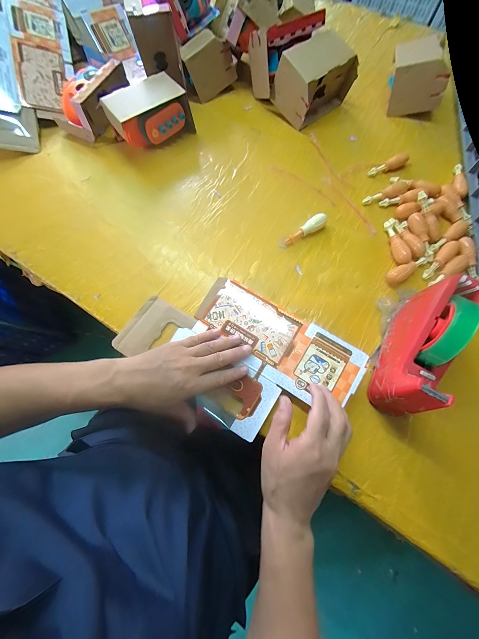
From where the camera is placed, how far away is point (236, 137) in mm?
585

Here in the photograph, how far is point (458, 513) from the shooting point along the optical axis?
0.334 m

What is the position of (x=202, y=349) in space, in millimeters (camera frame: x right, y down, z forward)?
(-54, 44, 357)

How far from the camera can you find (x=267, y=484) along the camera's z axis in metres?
0.276

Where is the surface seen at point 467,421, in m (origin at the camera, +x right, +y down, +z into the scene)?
(0.344, 0.153, 0.366)

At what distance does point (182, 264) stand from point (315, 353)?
288 millimetres

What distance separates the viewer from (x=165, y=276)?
0.454 meters

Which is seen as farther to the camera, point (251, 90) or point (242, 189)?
point (251, 90)

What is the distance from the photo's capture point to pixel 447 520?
329 mm

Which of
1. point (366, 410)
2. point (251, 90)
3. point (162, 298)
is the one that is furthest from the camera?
point (251, 90)

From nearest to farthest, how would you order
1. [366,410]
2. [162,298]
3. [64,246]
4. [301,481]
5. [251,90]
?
1. [301,481]
2. [366,410]
3. [162,298]
4. [64,246]
5. [251,90]

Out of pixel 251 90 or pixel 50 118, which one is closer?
pixel 50 118

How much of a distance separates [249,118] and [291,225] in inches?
13.43

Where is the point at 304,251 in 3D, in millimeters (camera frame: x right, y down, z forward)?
(126, -132, 472)

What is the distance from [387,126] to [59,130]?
793 millimetres

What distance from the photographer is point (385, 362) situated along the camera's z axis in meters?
0.373

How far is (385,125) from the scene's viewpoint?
597mm

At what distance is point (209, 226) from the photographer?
49.5 centimetres

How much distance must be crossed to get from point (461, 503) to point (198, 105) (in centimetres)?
95.6

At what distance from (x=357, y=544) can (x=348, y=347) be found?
1008 mm

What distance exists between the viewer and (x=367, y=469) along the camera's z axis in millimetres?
347

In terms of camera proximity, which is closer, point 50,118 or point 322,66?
point 322,66

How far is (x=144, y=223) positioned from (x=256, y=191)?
24.8 centimetres
